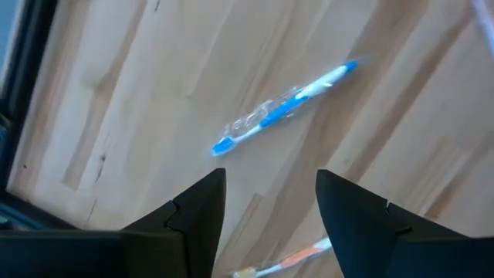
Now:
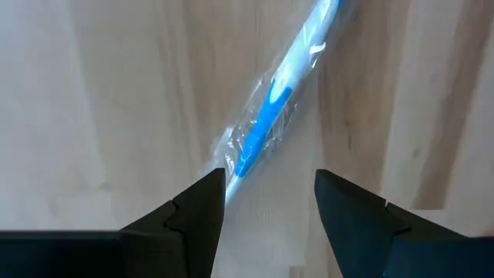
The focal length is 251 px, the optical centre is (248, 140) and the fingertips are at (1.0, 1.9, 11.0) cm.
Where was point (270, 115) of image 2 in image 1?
[292, 104]
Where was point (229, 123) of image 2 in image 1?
[270, 98]
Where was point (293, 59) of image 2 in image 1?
[315, 85]
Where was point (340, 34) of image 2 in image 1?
[340, 86]
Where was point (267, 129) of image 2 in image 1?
[287, 109]
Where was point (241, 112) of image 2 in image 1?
[279, 96]
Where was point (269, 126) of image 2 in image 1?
[289, 108]
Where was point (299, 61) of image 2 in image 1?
[317, 87]
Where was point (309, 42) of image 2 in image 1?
[326, 81]
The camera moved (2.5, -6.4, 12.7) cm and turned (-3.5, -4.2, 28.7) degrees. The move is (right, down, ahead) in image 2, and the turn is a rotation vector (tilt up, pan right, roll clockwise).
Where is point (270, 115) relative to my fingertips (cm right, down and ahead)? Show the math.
In image 1: (292, 104)
Lens distortion: small
With the camera's turn undone = (292, 104) rotated by (3.5, 4.2, -28.7) degrees = (284, 66)
Shift in y = 66 - 115 = -49 px
Pixels from centre = 66 - 140 = -74 px
Depth = (focal length × move down - pixels from centre × move ahead) / shift = (251 × (-6.4) - (-74) × 12.7) / (-49) = (-1606.4 - (-939.8)) / (-49) = -666.6 / (-49) = 13.6 cm
Right of the camera = (x - centre x) × depth / focal length = (270 - 248) × 13.6 / 251 = 1.2 cm
Down from the camera = (y - centre y) × depth / focal length = (115 - 140) × 13.6 / 251 = -1.4 cm
Offset = (right, down, depth) - fingertips = (1.2, -1.4, 13.6) - (1.0, 1.9, 11.0) = (0.2, -3.3, 2.6) cm
If I closed now, would that point be between the fingertips? no
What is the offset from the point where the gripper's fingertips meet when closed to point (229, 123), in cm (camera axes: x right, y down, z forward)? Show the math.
In image 1: (270, 98)
Lens distortion: small
With the camera's turn undone = (270, 98) rotated by (3.5, 4.2, -28.7) degrees = (261, 72)
Shift in y = 72 - 123 = -51 px
Pixels from centre = 72 - 140 = -68 px
Depth = (focal length × move down - pixels from centre × move ahead) / shift = (251 × (-6.4) - (-68) × 12.7) / (-51) = (-1606.4 - (-863.6)) / (-51) = -742.8 / (-51) = 14.6 cm
Right of the camera = (x - centre x) × depth / focal length = (229 - 248) × 14.6 / 251 = -1.1 cm
Down from the camera = (y - centre y) × depth / focal length = (123 - 140) × 14.6 / 251 = -1.0 cm
Offset = (right, down, depth) - fingertips = (-1.1, -1.0, 14.6) - (1.0, 1.9, 11.0) = (-2.1, -2.9, 3.6) cm
If I closed now, would that point be between the fingertips? no
